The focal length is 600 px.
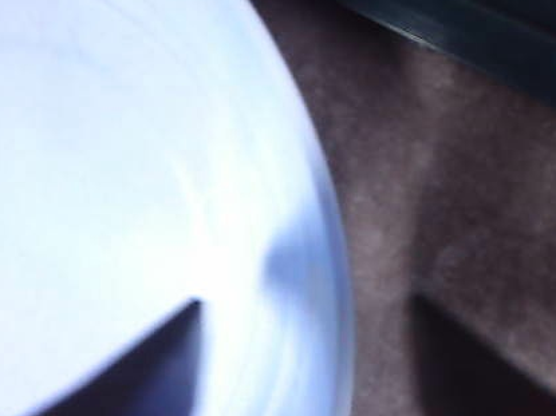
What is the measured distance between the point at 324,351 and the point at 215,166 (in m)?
0.044

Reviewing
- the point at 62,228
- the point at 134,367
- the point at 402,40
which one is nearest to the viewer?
the point at 134,367

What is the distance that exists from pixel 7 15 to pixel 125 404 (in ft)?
0.301

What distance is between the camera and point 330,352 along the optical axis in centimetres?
12.4

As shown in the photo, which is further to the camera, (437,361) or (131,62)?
(131,62)

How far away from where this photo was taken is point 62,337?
144mm

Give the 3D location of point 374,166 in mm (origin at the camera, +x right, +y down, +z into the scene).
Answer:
(20, -9, 124)

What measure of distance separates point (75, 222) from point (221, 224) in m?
0.035

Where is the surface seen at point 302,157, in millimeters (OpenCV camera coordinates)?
(5, -10, 120)

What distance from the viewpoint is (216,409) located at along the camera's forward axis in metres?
0.135

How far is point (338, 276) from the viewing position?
125 millimetres

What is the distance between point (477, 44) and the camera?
106mm

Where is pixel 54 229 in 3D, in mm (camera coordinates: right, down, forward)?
(-50, 5, 139)

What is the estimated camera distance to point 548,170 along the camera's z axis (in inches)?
4.33

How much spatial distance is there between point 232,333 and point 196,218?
0.026 metres

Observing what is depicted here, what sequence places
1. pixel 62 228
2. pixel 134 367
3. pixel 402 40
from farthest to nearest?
pixel 62 228 > pixel 402 40 > pixel 134 367

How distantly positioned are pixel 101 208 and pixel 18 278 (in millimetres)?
29

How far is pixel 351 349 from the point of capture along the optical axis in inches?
5.16

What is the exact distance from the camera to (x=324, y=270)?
0.122 metres

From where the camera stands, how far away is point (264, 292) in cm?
12.6

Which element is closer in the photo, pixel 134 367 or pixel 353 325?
pixel 134 367

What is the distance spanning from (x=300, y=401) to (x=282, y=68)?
6.8cm

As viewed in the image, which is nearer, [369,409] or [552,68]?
[552,68]
